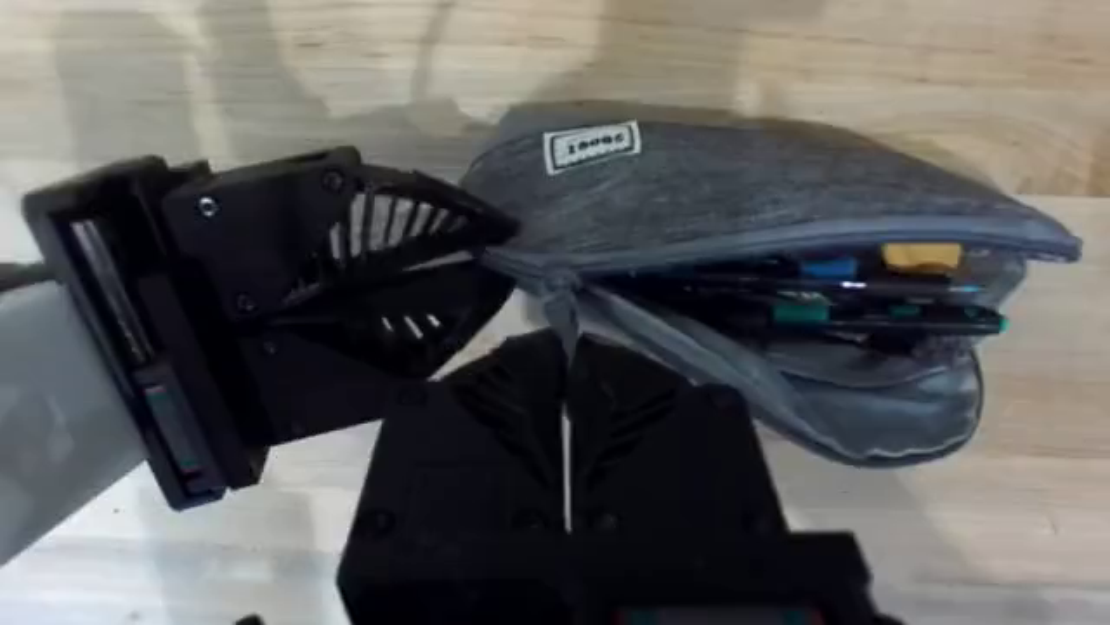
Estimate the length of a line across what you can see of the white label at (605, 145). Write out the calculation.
Physical size ≈ 3.6 cm
Edge pixels: (545, 154), (640, 141)
Size in the image = √((640 − 545)² + (154 − 141)²) = 96 px
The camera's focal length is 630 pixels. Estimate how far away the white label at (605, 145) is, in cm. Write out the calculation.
Distance from the camera = focal length × physical size ÷ size in the image = 630 × 3.6 ÷ 96 = 23.6 cm
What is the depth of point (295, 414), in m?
0.207
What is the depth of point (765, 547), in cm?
10.0
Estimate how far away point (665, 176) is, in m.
0.223
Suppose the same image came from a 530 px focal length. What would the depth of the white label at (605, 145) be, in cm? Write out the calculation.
Distance from the camera = focal length × physical size ÷ size in the image = 530 × 3.6 ÷ 96 = 19.9 cm
